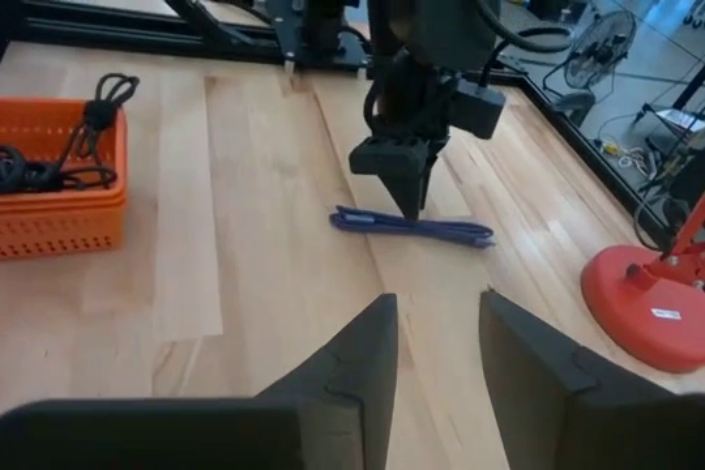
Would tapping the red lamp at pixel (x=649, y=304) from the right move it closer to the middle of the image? yes
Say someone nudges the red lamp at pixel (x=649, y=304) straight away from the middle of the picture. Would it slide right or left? right
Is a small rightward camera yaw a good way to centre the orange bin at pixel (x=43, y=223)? no
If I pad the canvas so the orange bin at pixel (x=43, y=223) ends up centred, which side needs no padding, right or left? right
